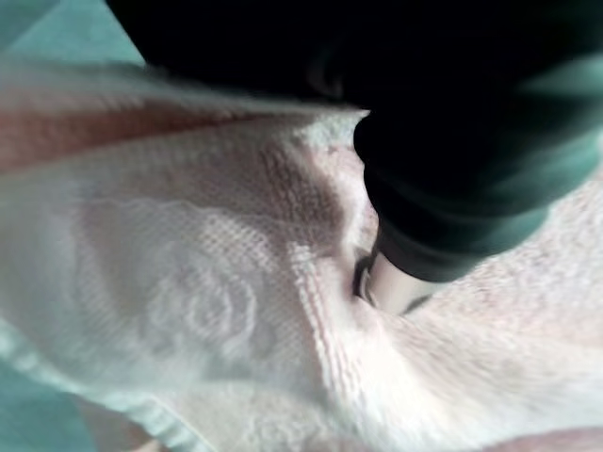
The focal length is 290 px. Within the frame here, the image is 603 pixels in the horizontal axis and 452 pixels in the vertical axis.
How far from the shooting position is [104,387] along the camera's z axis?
12.6 cm

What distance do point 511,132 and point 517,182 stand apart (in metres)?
0.010

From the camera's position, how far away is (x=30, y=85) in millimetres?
121

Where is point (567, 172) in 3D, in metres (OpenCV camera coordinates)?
(0.045, -0.012, 0.052)

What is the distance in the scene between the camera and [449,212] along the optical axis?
0.075m

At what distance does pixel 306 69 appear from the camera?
0.220 feet

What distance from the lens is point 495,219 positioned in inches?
2.48

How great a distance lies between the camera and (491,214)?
0.203 feet

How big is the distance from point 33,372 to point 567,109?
196 mm

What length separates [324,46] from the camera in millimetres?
56

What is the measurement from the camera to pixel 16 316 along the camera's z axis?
5.34 inches

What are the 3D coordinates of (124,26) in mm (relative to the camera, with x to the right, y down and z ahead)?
(-61, -70, 97)

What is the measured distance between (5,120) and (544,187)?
19.8 centimetres

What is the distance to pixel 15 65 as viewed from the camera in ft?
0.392

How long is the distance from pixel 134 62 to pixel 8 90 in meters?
0.055

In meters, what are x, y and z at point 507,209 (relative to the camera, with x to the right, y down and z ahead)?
(0.039, -0.006, 0.059)

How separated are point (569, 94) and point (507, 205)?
0.066 ft
